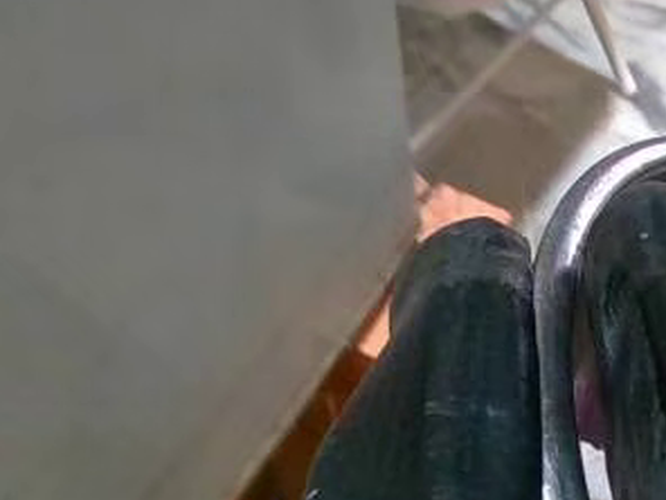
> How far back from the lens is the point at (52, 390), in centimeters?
I'd estimate 49.3 cm.
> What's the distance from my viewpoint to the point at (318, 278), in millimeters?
Around 690 mm.
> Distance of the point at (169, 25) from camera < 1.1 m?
yes
